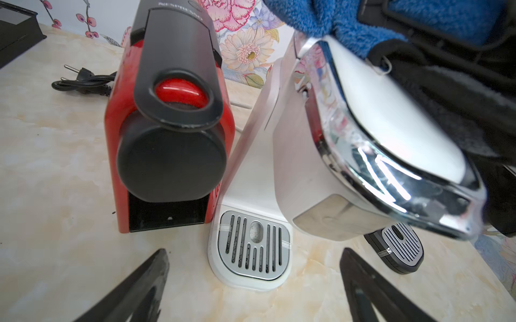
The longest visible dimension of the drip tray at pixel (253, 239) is 9.9 centimetres.
